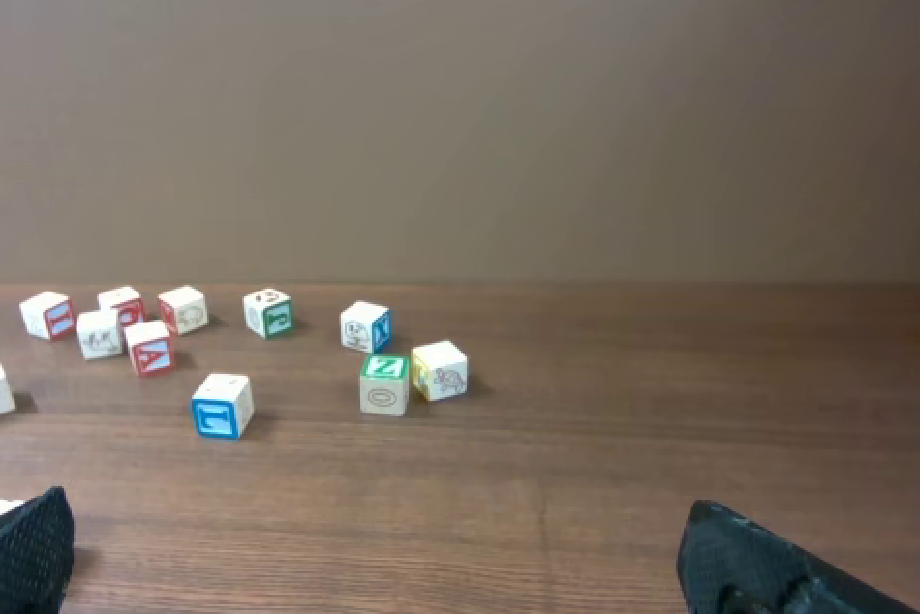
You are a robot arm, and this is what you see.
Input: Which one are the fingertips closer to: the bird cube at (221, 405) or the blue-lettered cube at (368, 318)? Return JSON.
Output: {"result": "bird cube"}
